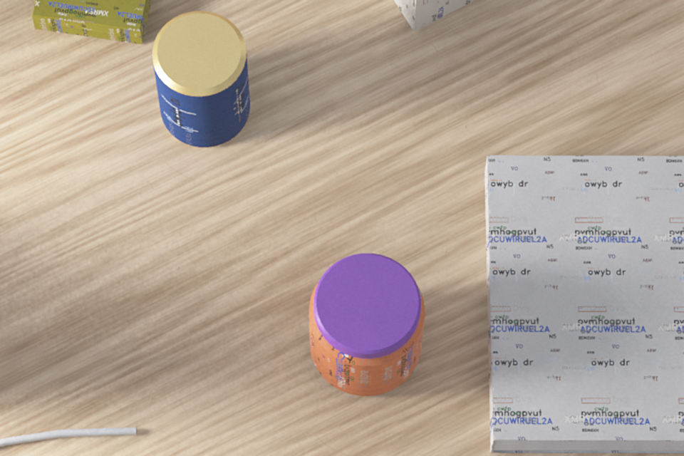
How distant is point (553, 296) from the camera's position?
200.2 cm

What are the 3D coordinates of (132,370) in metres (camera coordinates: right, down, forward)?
(-0.166, 0.113, 2.014)

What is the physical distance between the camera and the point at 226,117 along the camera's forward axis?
2038 mm

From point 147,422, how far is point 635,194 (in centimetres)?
42.9

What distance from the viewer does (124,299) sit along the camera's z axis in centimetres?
203.6

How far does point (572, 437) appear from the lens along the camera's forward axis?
196.0cm

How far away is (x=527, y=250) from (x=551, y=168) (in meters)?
0.07

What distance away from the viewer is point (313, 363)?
2.02 m

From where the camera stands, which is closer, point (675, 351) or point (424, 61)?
point (675, 351)

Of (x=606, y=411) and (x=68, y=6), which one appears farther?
(x=68, y=6)

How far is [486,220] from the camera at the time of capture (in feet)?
6.75

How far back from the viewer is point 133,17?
209.9cm

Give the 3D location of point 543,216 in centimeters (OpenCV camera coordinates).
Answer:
(16.1, -0.9, 202.7)

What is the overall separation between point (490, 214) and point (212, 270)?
0.23 m

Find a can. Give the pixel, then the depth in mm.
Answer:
[201,78], 1987 mm

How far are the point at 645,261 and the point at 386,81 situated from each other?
0.883ft

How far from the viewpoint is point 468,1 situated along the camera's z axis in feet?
6.99
